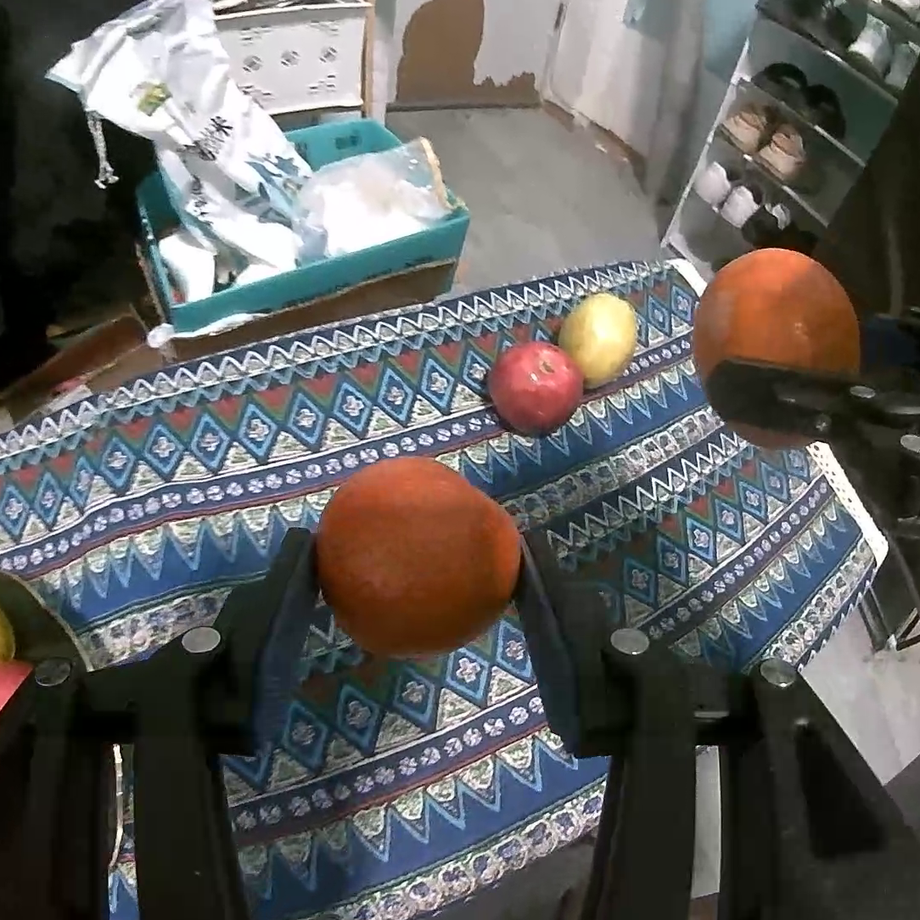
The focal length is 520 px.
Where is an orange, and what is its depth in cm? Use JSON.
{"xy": [420, 556], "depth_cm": 9.8}
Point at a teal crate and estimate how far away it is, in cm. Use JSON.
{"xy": [322, 267], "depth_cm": 50.9}
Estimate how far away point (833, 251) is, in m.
0.627
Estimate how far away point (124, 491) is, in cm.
31.3
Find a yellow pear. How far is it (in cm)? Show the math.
Pixel: (598, 339)
Edges: (580, 300), (624, 371)
Size in the image = √((624 - 580)² + (371 - 300)²) = 84 px
True size ≈ 6.8 cm
Depth = focal length · true size / size in the image = 520 · 6.8 / 84 = 42.1 cm
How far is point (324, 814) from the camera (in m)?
0.217
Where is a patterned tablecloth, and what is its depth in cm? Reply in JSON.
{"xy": [246, 429], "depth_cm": 36.4}
